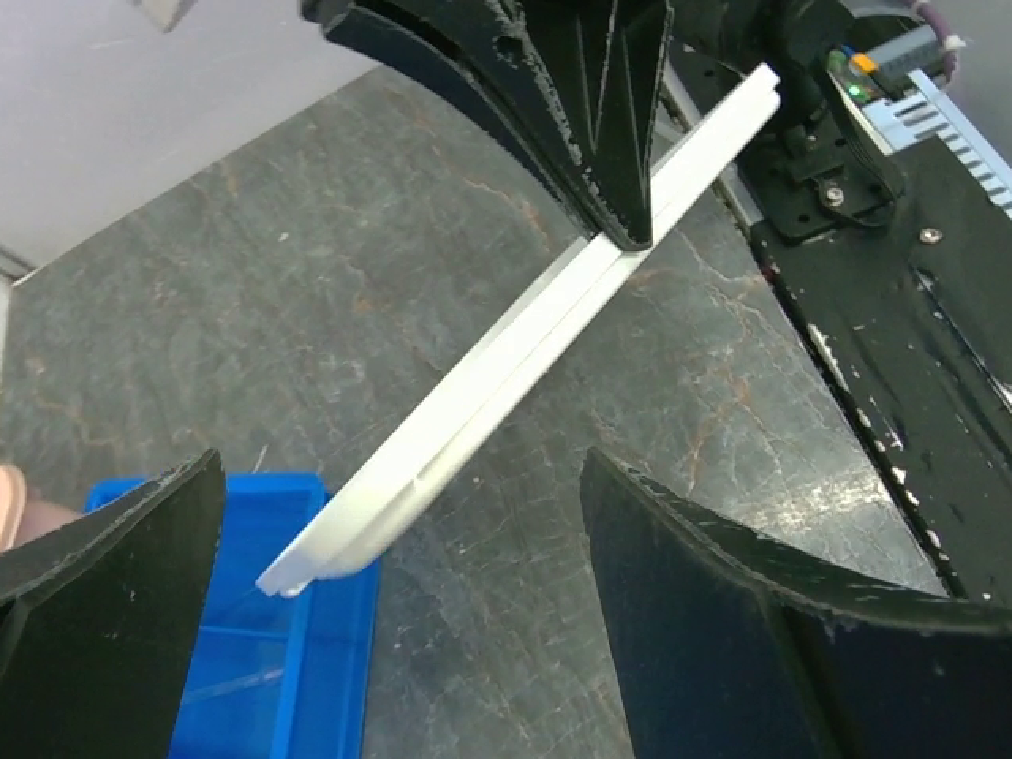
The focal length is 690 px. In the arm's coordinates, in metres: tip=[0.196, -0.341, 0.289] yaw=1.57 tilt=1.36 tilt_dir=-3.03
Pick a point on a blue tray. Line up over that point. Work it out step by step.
Blue tray: at (294, 691)
Going straight down, the gripper lands at: (649, 607)
Error right in the image: about -0.169 m
Error up in the image: about -0.039 m
Image right, in the arm's axes = (cos(yaw), sin(yaw)) = (cos(1.57), sin(1.57)) = (0.001, 1.000)
Image up, in the arm's axes = (-sin(yaw), cos(yaw)) = (-1.000, 0.001)
Move = error right * image right + error up * image up = -0.169 * (0.001, 1.000) + (-0.039) * (-1.000, 0.001) = (0.039, -0.169) m
Goal = tip + move = (0.196, -0.341) + (0.039, -0.169) = (0.235, -0.510) m
Length of the move = sqrt(0.039^2 + (-0.169)^2) = 0.173 m
Already lined up (within 0.02 m)? 0.173 >= 0.02, so no
